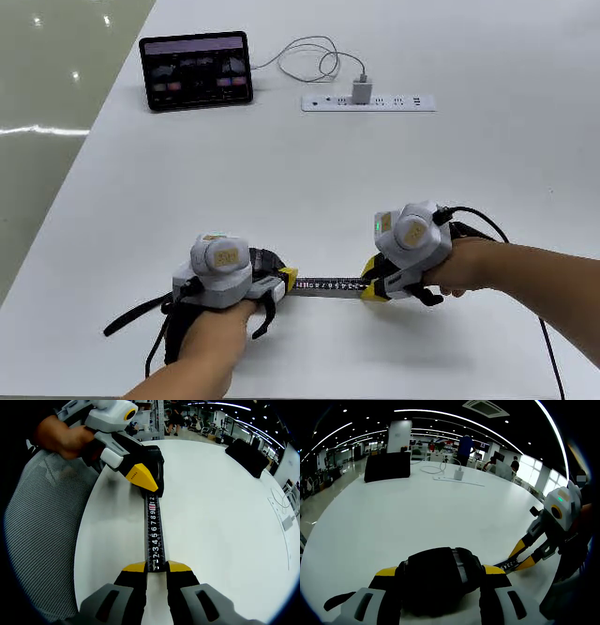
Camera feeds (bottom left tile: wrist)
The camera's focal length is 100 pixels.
Q: how far apart the surface at (222,503) and the numbered blade @ (154,527)
(in cm) Just the number.
A: 15
Q: how far apart the case @ (155,460) and the surface at (213,457)
(in cm) Just the number.
A: 31
Q: how far apart the surface at (229,525) and the surface at (157,527)
(in cm) Just the number.
A: 13
Q: how far apart the surface at (165,464) and the surface at (191,498)
(in cm) Just the number.
A: 14
Q: How far from the camera would you say the case @ (155,460) is (cm)? Just the number.
A: 14
Q: How far away does the numbered blade @ (154,527) sit from the point where this was shot (cm)? Just the number.
A: 14
